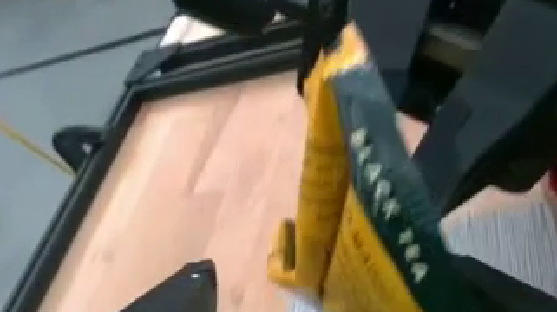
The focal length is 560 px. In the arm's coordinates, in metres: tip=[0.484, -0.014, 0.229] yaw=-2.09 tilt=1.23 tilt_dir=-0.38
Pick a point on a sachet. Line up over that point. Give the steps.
Sachet: pixel (380, 231)
Going straight down, the gripper lands at: (323, 271)
Offset right in the image ≈ 0.016 m
Offset up in the image ≈ -0.014 m (measured in the arm's xy plane; from this camera angle, the point appears above the landing spot)
Image right, in the arm's axes = (cos(yaw), sin(yaw)) = (cos(-2.09), sin(-2.09)) = (-0.496, -0.868)
Image up, in the arm's axes = (-sin(yaw), cos(yaw)) = (0.868, -0.496)
Move = offset right · image right + offset up · image up = 0.016 · (-0.496, -0.868) + (-0.014) · (0.868, -0.496) = (-0.020, -0.007) m
Target = tip + move = (0.484, -0.014) + (-0.020, -0.007) = (0.464, -0.021) m
Length of the move = √((-0.020)² + (-0.007)²) = 0.021 m
Lined up before moving (within 0.02 m)? 0.021 ≥ 0.02, so no
